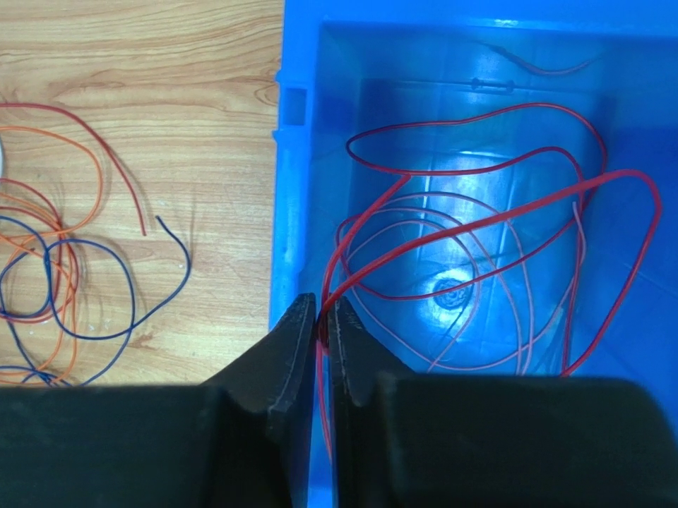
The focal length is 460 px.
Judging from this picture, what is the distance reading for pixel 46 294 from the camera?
297 millimetres

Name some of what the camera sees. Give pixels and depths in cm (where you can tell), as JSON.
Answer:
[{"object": "blue bin", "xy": [299, 159], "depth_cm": 14.1}, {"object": "red cable", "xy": [501, 217]}]

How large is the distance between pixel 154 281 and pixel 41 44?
0.154 meters

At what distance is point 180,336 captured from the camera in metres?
0.290

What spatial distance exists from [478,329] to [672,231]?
11.2 cm

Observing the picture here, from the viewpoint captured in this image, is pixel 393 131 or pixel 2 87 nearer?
pixel 393 131

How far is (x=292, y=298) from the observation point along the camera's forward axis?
152 mm

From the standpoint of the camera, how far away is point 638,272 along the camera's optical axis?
0.190m

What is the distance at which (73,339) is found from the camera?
0.991ft

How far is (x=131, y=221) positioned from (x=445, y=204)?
0.187 m

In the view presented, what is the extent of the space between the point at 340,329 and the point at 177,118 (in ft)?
0.649

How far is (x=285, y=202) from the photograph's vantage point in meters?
0.145

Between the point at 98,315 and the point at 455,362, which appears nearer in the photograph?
the point at 455,362

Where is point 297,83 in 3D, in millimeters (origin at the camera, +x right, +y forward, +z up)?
(-12, 136, 51)

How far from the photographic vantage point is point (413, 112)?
0.770 feet

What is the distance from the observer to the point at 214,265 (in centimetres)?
27.5

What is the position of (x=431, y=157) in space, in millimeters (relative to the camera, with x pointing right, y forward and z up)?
(48, 240, 50)
